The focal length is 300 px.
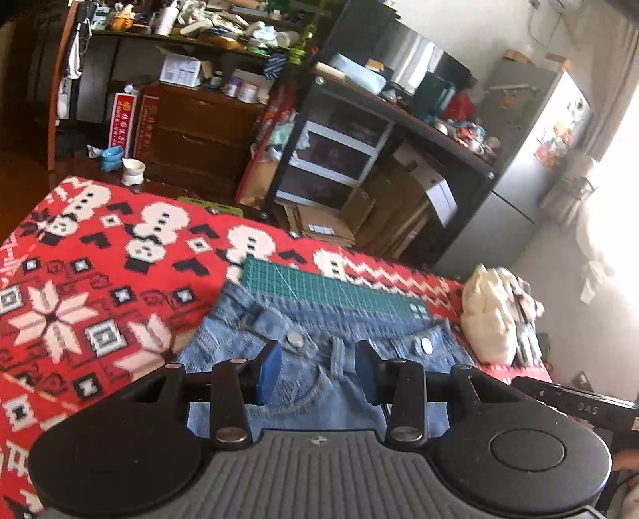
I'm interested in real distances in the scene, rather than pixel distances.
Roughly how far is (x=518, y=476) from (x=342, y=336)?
0.964 ft

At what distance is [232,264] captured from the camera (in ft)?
1.198

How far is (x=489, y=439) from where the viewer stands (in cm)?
5.3

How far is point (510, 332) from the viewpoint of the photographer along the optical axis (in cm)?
40.7

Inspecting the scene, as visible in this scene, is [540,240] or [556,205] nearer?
[556,205]

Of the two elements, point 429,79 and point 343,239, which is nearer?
point 429,79

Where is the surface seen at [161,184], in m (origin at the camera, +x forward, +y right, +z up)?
(1.275, -0.786, 0.467)

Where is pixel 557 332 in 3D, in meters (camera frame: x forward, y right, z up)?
(1.223, 1.306, -0.297)

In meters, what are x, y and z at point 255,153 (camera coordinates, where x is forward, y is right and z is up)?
(1.195, -0.280, 0.541)

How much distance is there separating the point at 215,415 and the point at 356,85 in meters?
1.208

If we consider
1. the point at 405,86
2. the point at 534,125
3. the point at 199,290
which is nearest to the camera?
the point at 199,290

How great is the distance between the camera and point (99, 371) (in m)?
0.196

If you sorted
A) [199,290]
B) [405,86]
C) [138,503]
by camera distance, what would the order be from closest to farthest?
[138,503] → [199,290] → [405,86]

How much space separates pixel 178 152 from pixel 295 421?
4.522 ft

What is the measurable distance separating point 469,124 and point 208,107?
1198mm

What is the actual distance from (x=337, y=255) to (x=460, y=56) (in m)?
1.680

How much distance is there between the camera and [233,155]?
49.06 inches

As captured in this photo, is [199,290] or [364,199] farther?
[364,199]

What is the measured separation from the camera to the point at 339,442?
59 millimetres

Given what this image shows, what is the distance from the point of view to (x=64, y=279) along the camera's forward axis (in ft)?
0.756

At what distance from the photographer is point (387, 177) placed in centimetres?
152.4

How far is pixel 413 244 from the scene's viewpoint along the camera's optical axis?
159.2cm

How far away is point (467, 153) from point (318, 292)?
1187mm
